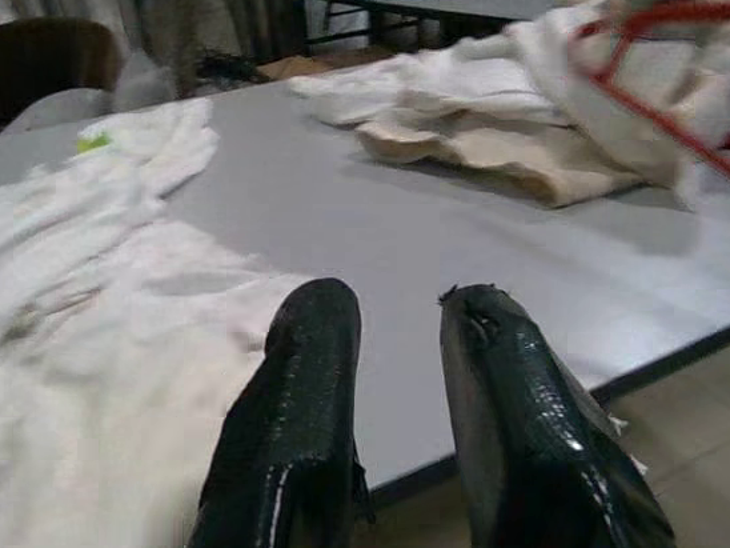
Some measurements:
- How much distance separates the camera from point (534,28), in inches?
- Roughly 20.5 in from the viewpoint.
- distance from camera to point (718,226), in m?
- The depth is 0.369 m.
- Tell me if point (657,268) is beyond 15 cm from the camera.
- yes
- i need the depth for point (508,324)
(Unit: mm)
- The depth is 76 mm.
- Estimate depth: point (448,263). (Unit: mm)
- The depth is 352 mm.
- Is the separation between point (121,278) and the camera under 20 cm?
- no
